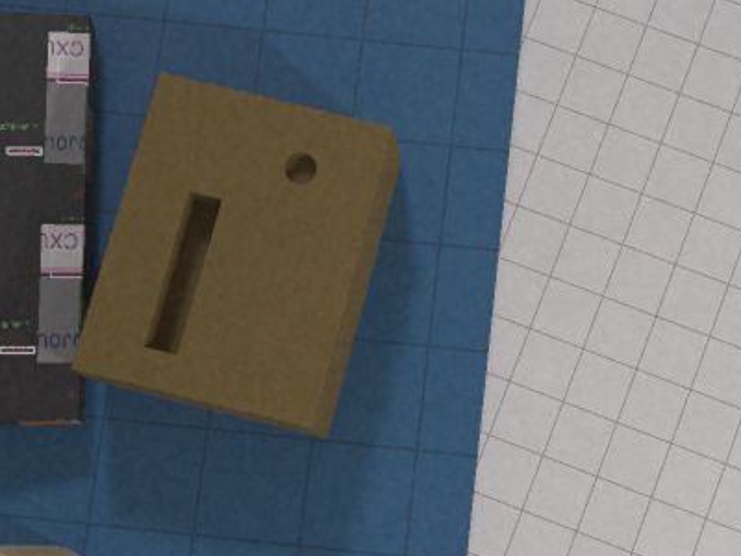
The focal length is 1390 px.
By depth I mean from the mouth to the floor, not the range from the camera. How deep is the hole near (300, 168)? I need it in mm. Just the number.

6

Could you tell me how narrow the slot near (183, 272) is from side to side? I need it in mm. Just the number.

14

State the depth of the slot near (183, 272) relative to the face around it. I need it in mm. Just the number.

16

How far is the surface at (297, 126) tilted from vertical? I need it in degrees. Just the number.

90

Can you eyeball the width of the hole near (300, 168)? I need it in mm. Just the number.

13

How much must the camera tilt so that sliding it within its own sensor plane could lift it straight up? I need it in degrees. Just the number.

78

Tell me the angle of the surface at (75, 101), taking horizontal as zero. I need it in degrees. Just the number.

10

